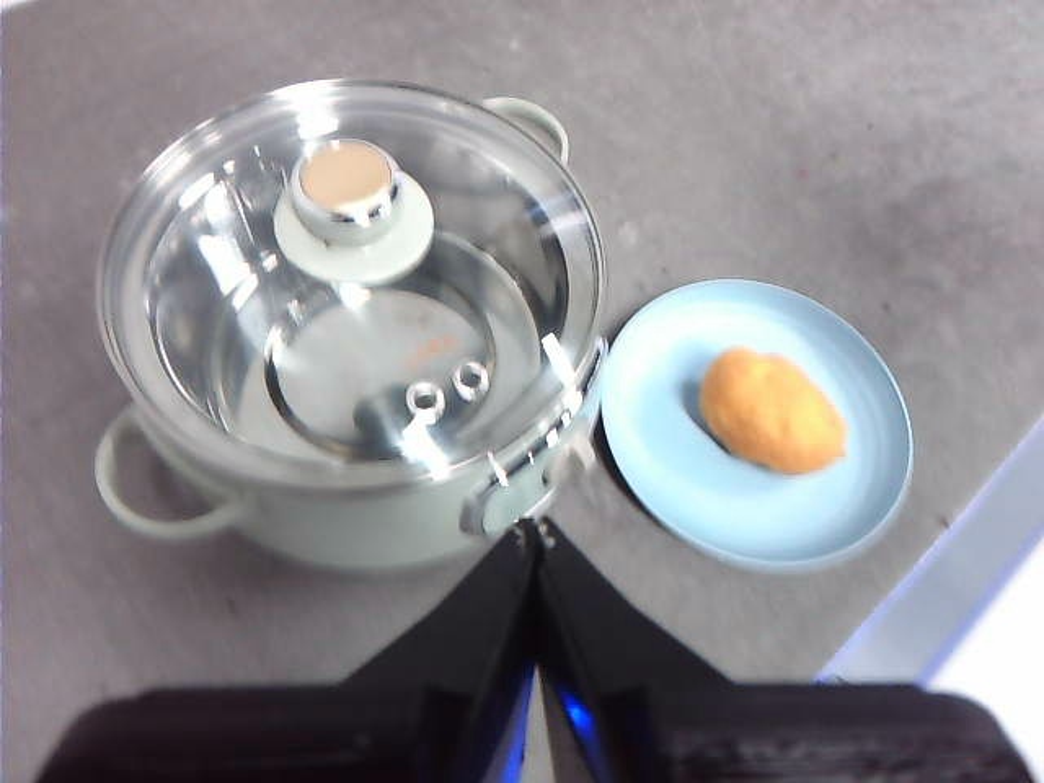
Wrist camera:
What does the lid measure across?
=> 9.5 inches.
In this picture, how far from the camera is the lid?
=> 13.0 inches.
